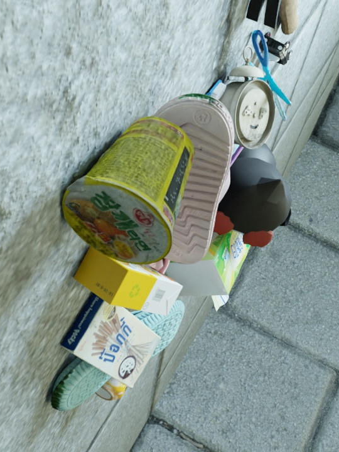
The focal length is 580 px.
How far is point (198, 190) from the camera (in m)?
0.613
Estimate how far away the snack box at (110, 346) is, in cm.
75.2
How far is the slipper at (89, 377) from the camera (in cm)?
85.2
